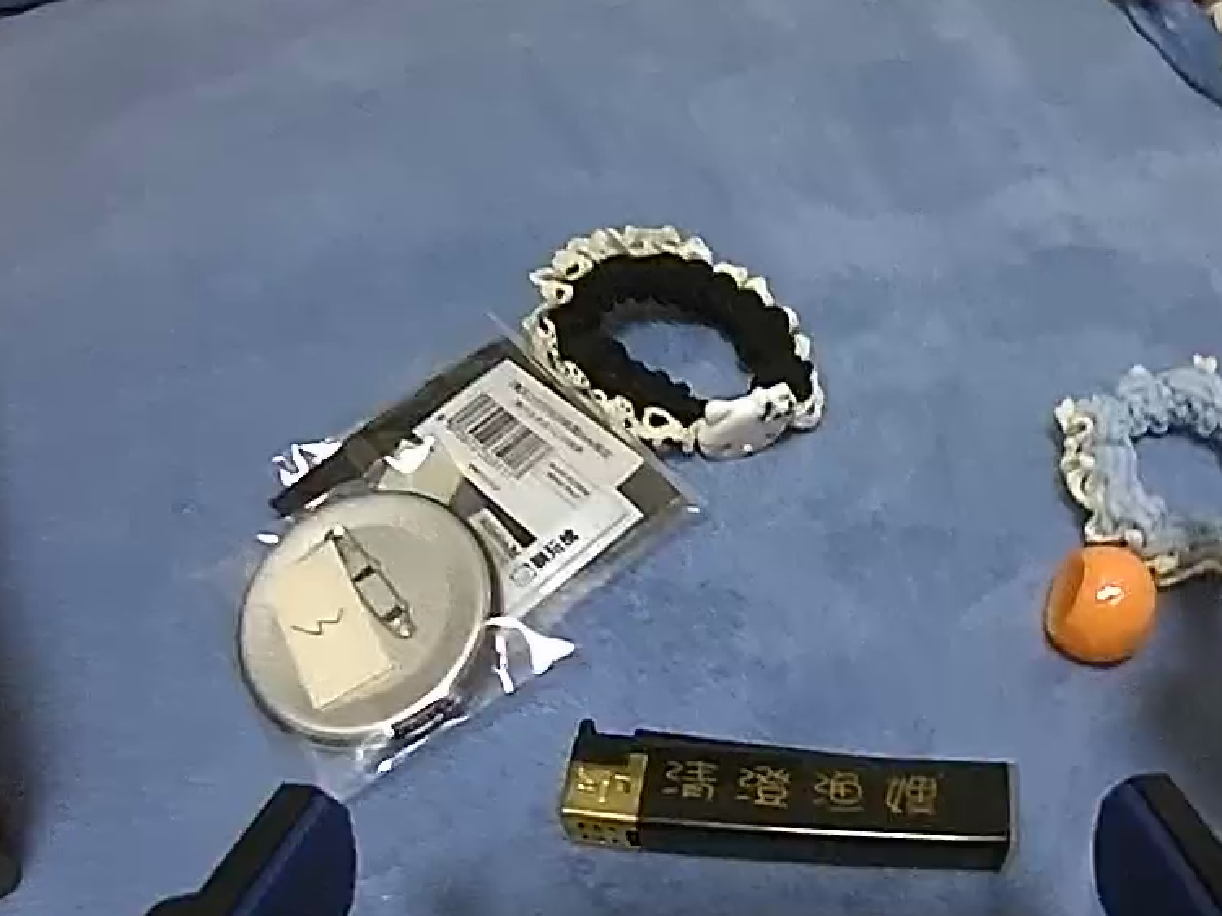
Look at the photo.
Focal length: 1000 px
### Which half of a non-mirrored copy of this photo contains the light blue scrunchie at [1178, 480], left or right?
Right.

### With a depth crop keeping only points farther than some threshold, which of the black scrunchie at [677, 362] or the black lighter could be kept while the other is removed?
The black scrunchie.

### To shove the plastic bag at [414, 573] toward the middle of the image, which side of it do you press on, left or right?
Left.

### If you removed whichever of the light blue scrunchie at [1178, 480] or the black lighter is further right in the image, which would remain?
The black lighter.

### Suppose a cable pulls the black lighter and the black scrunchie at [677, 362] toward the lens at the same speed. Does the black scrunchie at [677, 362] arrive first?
No.

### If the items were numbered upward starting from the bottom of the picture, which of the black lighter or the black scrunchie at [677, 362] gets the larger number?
The black scrunchie.

